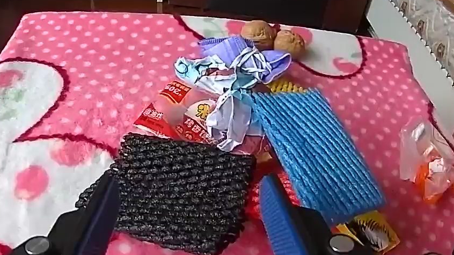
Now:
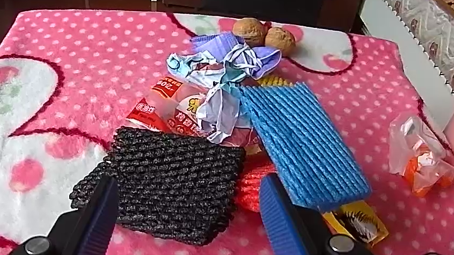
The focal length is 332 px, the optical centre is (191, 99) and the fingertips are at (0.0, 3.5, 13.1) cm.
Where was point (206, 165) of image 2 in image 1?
[216, 174]
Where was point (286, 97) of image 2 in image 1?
[298, 104]
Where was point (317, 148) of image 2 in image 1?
[331, 158]
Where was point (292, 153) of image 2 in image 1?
[306, 163]
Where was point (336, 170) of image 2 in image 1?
[350, 180]
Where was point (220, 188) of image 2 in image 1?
[230, 197]
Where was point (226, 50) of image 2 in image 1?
[235, 54]
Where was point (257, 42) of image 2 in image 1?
[266, 45]
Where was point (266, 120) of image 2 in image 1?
[279, 129]
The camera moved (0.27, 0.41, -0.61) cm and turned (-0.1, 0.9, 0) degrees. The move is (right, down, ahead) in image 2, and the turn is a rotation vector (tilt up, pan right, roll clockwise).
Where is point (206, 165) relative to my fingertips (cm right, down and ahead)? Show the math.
Same point in image 1: (216, 174)
Lens distortion: small
Corrected for the turn = (216, 174) rotated by (0.1, -0.9, 0) degrees = (211, 173)
Parallax in y = 173 − 165 = 8 px, too small to triangulate
Depth ≈ 20.4 cm
Right of the camera = (x − centre x) × depth / focal length = (206 − 191) × 20.4 / 332 = 0.9 cm
Down from the camera = (y − centre y) × depth / focal length = (165 − 99) × 20.4 / 332 = 4.1 cm
From the fingertips = (right, down, depth) − fingertips = (0.9, 4.1, 20.4) − (0.0, 3.5, 13.1) = (0.9, 0.6, 7.3) cm
Would closing now pinch that exact spot? no
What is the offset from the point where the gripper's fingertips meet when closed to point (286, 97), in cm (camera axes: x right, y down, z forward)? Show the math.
Same point in image 1: (298, 104)
Lens distortion: small
Corrected for the turn = (298, 104) rotated by (0.1, -0.9, 0) degrees = (292, 103)
Parallax in x = 292 − 286 = 6 px, too small to triangulate
Depth ≈ 19.9 cm
Right of the camera ≈ 5.9 cm
Down from the camera ≈ -0.1 cm
From the fingertips = (right, down, depth) − fingertips = (5.9, -0.1, 19.9) − (0.0, 3.5, 13.1) = (5.9, -3.6, 6.8) cm
Would closing now pinch that exact spot? no
